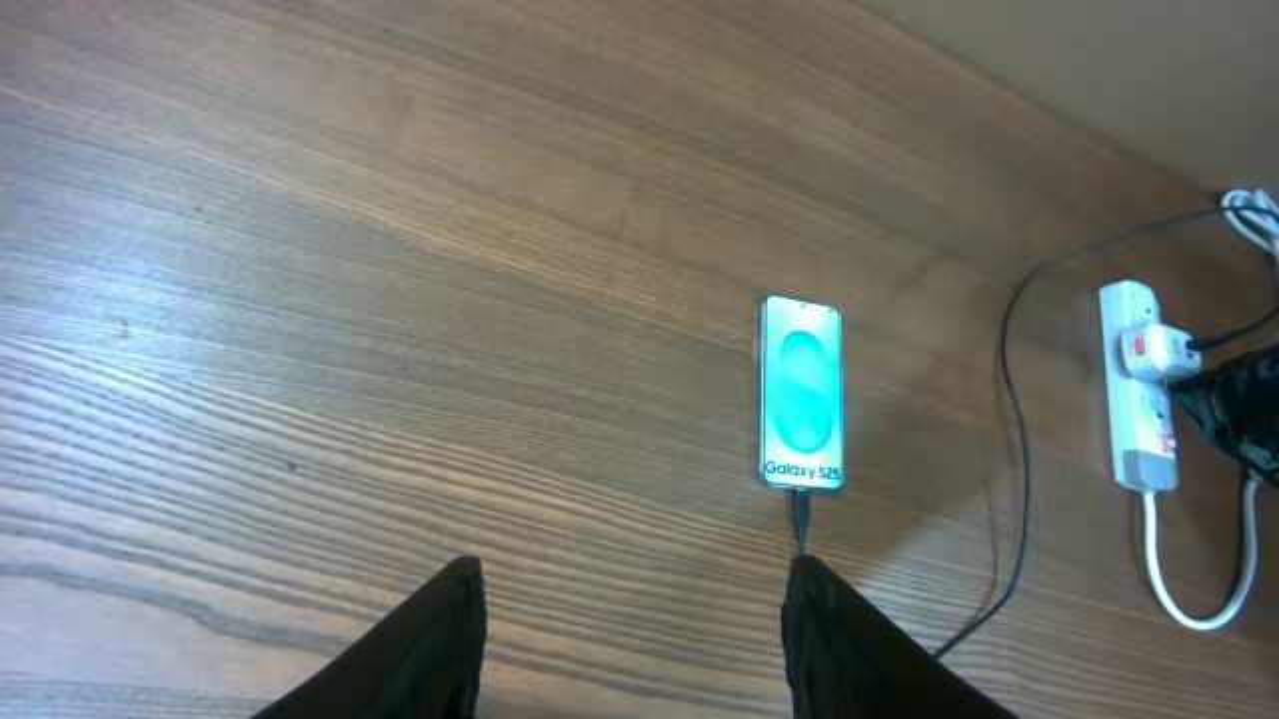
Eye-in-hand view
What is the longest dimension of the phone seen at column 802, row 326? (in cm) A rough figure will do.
14 cm.
